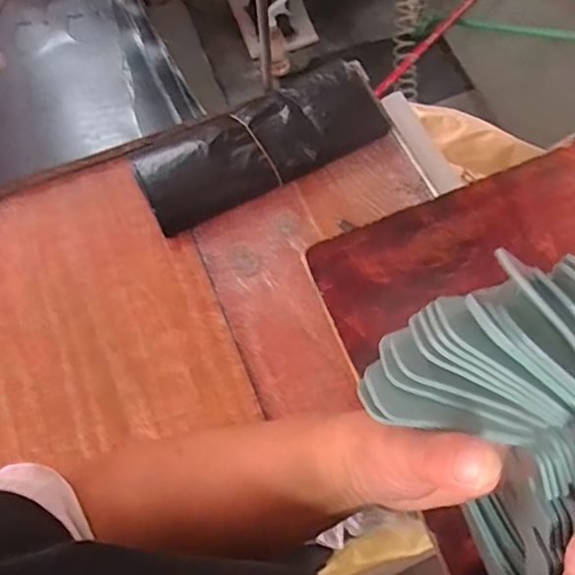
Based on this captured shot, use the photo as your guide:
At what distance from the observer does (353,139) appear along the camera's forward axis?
76.2 cm

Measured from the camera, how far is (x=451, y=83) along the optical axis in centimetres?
167.7

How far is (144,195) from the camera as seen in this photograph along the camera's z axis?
72.5 centimetres

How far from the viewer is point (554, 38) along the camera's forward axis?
160.2cm

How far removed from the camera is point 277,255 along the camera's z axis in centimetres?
73.0

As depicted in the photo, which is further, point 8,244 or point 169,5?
point 169,5

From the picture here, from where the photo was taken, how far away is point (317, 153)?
74.9 centimetres

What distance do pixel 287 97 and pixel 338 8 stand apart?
51.41 inches

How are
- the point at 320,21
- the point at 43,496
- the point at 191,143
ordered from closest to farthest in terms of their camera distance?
the point at 43,496 → the point at 191,143 → the point at 320,21

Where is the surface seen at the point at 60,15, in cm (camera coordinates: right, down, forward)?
(-53.0, -63.6, 142.5)

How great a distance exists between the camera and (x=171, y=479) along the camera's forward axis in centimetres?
30.0

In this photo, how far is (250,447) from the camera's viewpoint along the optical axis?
0.30 meters

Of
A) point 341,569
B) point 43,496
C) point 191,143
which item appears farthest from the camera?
point 341,569

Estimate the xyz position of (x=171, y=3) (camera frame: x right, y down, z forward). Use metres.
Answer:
(-0.296, -0.728, 1.563)

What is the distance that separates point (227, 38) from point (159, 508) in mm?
1851

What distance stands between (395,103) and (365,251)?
1.328ft

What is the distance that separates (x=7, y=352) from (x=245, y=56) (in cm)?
131.9

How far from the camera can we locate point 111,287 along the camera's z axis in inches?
27.36

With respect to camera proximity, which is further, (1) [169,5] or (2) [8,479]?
(1) [169,5]

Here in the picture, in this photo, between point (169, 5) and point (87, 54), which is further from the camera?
point (169, 5)

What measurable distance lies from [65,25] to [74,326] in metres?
1.02

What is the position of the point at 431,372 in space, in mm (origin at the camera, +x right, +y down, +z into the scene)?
(51, 30, 218)

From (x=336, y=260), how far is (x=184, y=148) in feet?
1.13
